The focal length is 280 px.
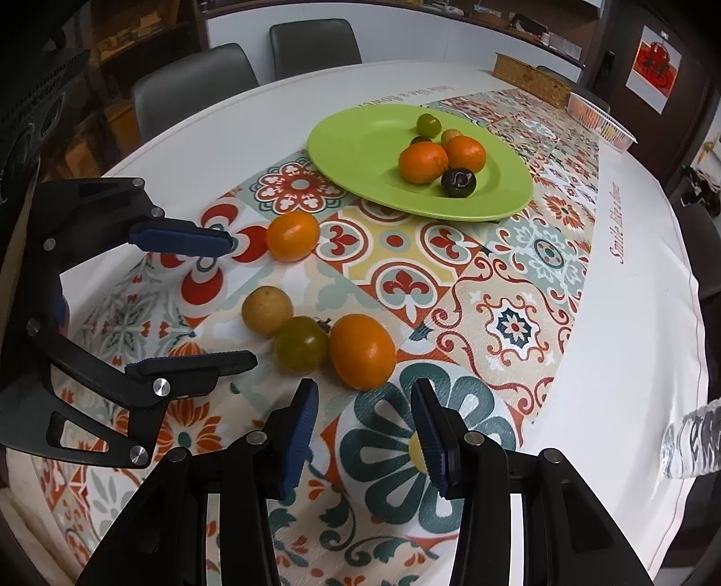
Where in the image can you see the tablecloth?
(631, 316)

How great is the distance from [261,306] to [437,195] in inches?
6.32

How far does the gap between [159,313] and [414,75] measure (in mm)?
651

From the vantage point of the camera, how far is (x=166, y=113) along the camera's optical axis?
0.477 metres

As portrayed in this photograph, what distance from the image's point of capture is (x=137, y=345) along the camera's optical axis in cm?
14.0

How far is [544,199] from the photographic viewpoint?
0.234 metres

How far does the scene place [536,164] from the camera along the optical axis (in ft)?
0.891

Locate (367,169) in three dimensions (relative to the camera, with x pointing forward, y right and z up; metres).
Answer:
(0.219, 0.002, 0.122)

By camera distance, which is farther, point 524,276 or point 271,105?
point 271,105

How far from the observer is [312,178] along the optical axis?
0.220 m

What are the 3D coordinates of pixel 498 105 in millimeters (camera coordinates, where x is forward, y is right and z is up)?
(391, 264, 406)

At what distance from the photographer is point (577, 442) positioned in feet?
0.405

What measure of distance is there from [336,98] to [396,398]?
0.416 metres

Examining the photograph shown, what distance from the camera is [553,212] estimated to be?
0.225 meters

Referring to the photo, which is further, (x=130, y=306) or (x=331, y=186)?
(x=331, y=186)

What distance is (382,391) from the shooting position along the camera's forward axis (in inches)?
5.45

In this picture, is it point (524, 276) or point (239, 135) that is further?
point (239, 135)

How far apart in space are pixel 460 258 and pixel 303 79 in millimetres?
506
